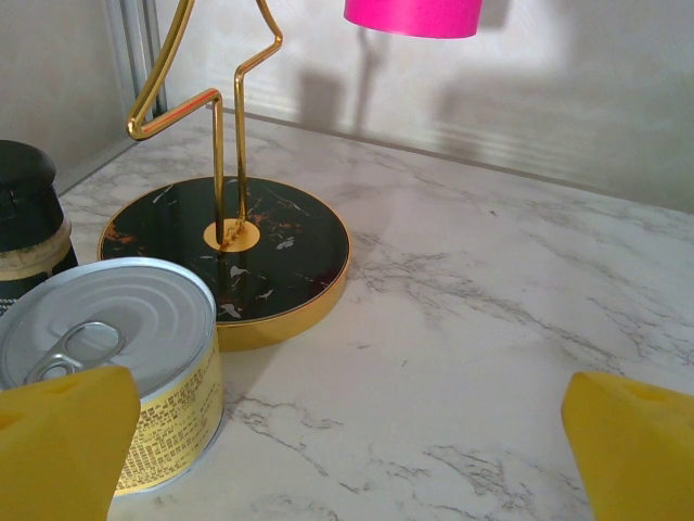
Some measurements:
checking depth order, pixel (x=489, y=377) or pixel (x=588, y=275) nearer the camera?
pixel (x=489, y=377)

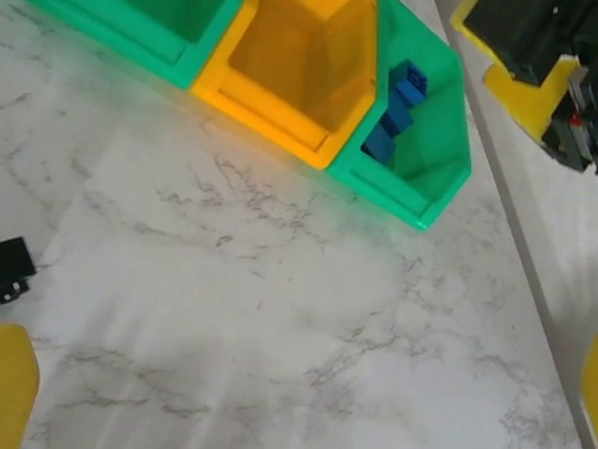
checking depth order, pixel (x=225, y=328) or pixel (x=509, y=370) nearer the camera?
pixel (x=225, y=328)

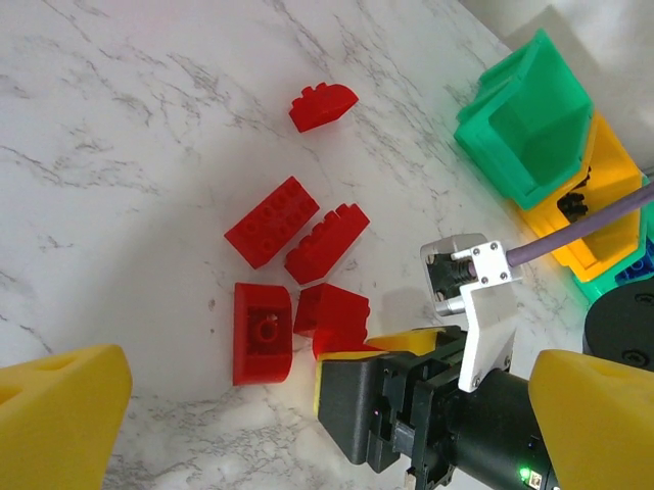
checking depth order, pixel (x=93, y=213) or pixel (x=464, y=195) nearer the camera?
pixel (x=93, y=213)

